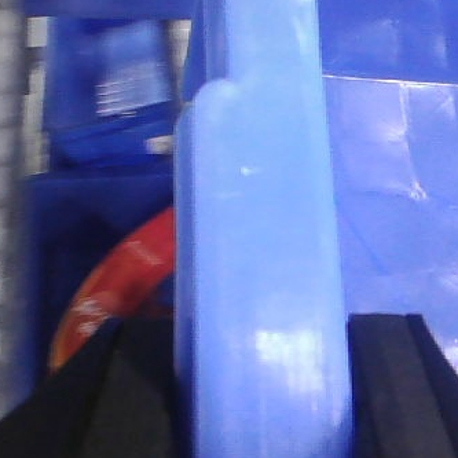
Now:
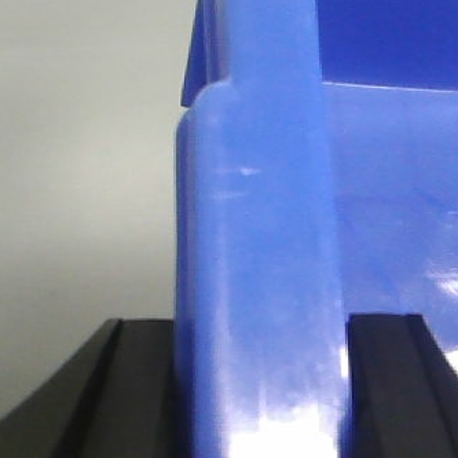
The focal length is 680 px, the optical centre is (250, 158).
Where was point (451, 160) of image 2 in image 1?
[445, 151]
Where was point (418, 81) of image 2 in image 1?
[412, 74]
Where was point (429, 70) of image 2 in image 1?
[422, 63]
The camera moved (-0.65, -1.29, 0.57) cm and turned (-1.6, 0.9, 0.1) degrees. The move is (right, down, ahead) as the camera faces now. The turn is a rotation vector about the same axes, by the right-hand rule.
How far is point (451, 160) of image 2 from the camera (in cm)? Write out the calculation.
Match in image 1: (445, 151)
Lens distortion: small
Corrected for the turn = (445, 151) rotated by (1.6, -0.9, -0.1) degrees = (434, 132)
Parallax in y = 132 - 160 = -28 px
Pixels from centre = 132 - 158 = -26 px
Depth = (focal length × move down - pixels from centre × move ahead) / parallax = (680 × (-1.29) - (-26) × 0.57) / (-28) = (-877.2 - (-14.82)) / (-28) = -862.38 / (-28) = 30.8 cm
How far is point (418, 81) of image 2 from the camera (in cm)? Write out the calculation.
Match in image 1: (412, 74)
Lens distortion: small
Corrected for the turn = (412, 74) rotated by (1.6, -0.9, -0.1) degrees = (401, 55)
Parallax in y = 55 - 81 = -26 px
Pixels from centre = 55 - 158 = -103 px
Depth = (focal length × move down - pixels from centre × move ahead) / parallax = (680 × (-1.29) - (-103) × 0.57) / (-26) = (-877.2 - (-58.71)) / (-26) = -818.49 / (-26) = 31.5 cm
